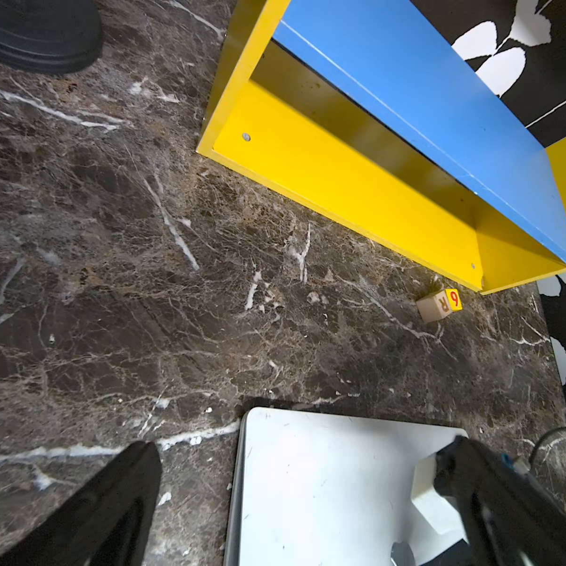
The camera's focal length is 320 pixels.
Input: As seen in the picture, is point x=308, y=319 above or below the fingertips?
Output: above
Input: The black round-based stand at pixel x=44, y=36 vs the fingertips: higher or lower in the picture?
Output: higher
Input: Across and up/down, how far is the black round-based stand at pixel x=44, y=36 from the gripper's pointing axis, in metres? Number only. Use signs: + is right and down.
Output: -0.198, -0.131
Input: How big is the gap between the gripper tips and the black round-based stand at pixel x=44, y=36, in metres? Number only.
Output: 0.330
